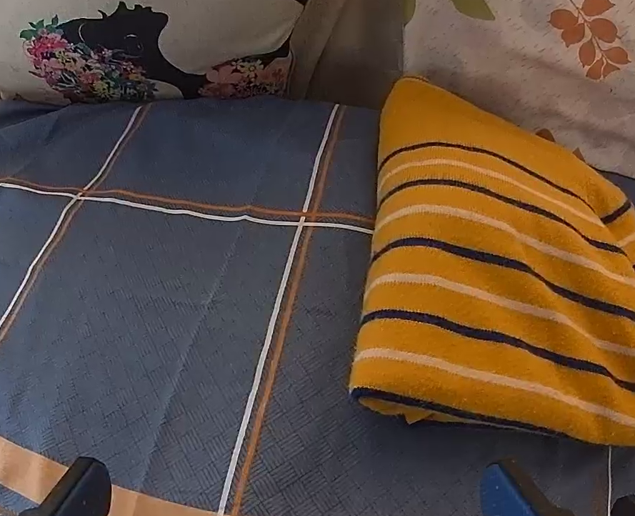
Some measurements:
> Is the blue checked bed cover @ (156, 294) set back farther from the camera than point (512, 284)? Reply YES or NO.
YES
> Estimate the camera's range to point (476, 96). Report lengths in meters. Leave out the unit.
0.385
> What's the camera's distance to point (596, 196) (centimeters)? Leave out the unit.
26.3
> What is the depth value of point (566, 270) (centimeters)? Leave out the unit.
22.0
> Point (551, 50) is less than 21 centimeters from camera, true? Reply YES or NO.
NO
